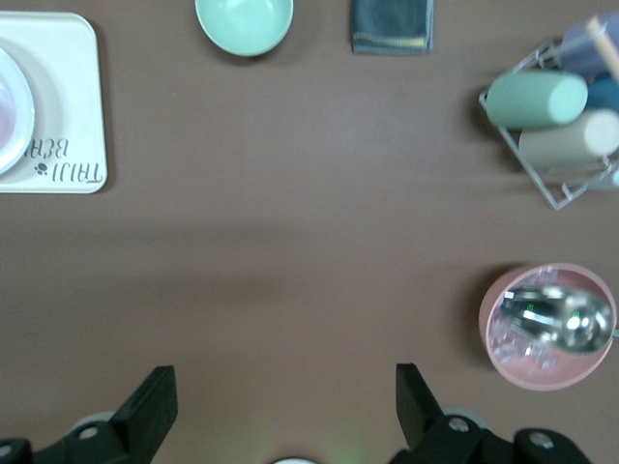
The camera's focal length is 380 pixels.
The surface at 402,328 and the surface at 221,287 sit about 12.5 in from each other.
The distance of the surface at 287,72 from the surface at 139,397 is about 21.6 in.
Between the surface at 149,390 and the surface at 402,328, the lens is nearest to the surface at 149,390.
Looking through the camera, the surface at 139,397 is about 4.8 in away.
